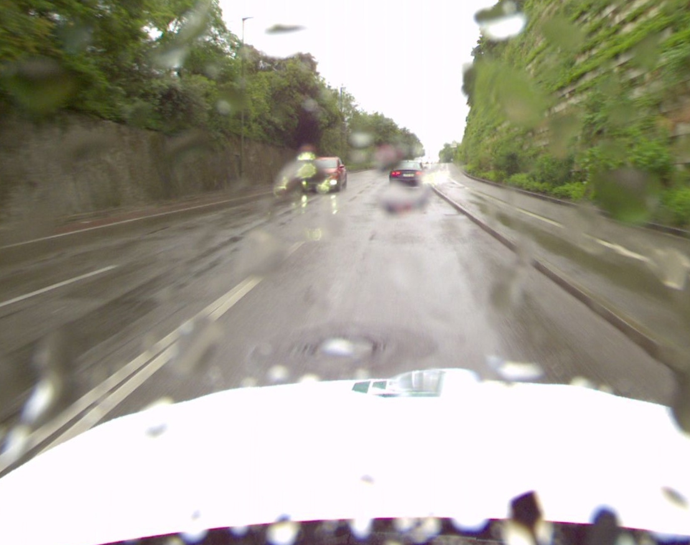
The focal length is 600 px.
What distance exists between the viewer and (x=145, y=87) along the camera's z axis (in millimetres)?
21260

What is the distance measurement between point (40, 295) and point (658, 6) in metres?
15.2

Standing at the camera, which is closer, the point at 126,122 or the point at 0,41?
the point at 0,41

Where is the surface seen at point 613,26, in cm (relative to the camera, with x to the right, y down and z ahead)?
(846, -756, 1732)

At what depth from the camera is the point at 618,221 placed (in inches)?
466

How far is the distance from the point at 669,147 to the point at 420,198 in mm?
14847

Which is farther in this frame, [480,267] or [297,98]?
[297,98]

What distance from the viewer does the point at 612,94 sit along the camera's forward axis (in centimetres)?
1568

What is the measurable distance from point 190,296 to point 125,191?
1246 centimetres

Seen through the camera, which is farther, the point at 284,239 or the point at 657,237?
the point at 284,239

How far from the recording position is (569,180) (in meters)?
18.5

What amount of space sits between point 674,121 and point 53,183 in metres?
14.5

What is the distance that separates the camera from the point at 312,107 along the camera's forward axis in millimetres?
36484

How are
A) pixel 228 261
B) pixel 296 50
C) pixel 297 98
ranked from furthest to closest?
pixel 296 50, pixel 297 98, pixel 228 261

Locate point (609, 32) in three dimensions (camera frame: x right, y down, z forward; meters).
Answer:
(8.42, -7.44, 17.51)

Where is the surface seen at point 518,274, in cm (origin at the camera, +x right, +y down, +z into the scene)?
(227, 0, 783)

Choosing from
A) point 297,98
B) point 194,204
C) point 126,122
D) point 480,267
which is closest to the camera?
point 480,267

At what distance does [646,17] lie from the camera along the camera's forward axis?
1503cm

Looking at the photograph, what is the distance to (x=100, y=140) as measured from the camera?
17553 millimetres

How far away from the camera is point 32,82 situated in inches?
522

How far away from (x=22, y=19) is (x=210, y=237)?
6.54 metres

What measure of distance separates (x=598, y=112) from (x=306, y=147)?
92.8ft

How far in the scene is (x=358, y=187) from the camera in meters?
31.1
